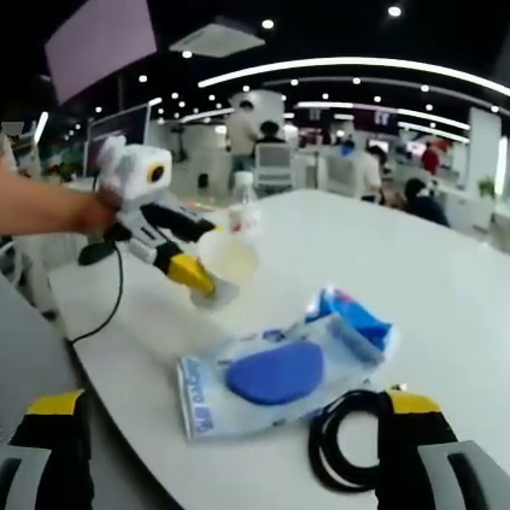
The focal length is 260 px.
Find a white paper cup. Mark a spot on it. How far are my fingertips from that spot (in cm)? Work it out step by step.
Where the fingertips would meet: at (250, 388), depth ≈ 12.8 cm
White paper cup: at (228, 256), depth ≈ 27.2 cm
Ahead = object depth - fingertip depth = 27.2 - 12.8 = 14.4 cm
Right of the fingertips ≈ -1.2 cm
Down from the fingertips ≈ -8.6 cm
Total distance = √(ahead² + right² + down²) = √(14.4² + (-1.2)² + (-8.6)²) = 16.8 cm
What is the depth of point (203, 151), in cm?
471.1
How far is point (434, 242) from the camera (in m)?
0.609
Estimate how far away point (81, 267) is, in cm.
53.1
